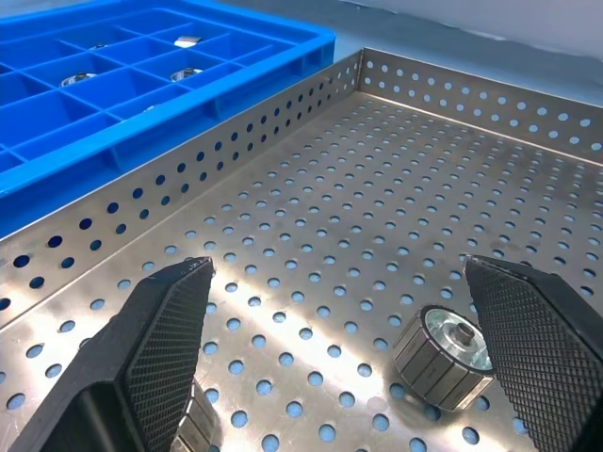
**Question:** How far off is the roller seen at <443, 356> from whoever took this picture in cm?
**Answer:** 13.8 cm

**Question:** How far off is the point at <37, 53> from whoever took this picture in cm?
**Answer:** 34.6 cm

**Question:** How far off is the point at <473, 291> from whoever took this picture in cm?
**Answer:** 10.0 cm

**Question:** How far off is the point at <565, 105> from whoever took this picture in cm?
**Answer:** 29.4 cm

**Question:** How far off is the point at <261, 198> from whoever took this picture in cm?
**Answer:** 25.7 cm

